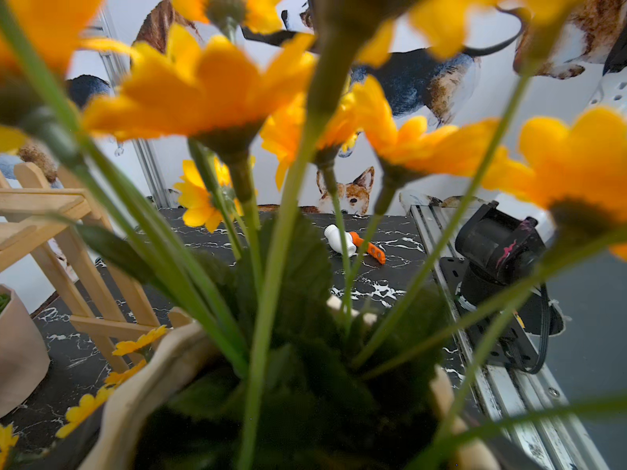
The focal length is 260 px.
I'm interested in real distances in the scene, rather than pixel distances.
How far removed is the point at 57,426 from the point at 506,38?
2.933 feet

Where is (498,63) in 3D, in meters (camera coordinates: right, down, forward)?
(0.350, -0.308, 0.536)

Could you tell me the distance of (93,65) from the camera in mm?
540

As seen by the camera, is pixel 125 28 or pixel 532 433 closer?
pixel 532 433

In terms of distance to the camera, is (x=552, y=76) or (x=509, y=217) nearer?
(x=509, y=217)

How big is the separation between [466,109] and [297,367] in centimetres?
66.2

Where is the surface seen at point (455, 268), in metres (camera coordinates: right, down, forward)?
(0.250, 0.056, 0.500)

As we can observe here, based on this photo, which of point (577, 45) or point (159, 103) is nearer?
point (159, 103)

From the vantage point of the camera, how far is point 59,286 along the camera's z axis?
0.699 feet

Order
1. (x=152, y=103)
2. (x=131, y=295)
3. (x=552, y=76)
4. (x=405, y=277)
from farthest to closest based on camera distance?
(x=552, y=76)
(x=405, y=277)
(x=131, y=295)
(x=152, y=103)

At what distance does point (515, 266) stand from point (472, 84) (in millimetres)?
383

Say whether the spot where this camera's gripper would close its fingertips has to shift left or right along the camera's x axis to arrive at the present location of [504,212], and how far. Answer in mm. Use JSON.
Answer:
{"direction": "right", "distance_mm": 251}

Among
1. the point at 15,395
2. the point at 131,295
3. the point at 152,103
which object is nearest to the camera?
the point at 152,103

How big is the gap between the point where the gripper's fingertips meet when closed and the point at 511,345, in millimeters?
397

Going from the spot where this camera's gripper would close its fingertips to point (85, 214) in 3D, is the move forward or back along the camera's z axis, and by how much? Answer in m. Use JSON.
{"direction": "forward", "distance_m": 0.064}

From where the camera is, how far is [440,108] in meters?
0.582

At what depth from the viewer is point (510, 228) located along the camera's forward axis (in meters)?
0.355

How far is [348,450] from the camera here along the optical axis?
0.071 metres

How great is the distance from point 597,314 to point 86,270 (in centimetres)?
64.9

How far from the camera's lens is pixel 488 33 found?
0.514 meters

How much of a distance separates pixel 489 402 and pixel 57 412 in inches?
20.97

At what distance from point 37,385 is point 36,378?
0.012 m

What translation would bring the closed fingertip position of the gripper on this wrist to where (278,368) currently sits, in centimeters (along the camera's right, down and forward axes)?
(0.0, -1.6, -2.6)

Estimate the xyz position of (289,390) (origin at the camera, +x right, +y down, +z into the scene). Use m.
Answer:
(-0.007, 0.038, 0.069)

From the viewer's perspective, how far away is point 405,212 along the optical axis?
71.2 cm

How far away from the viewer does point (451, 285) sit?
0.472 metres

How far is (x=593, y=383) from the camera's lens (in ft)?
1.160
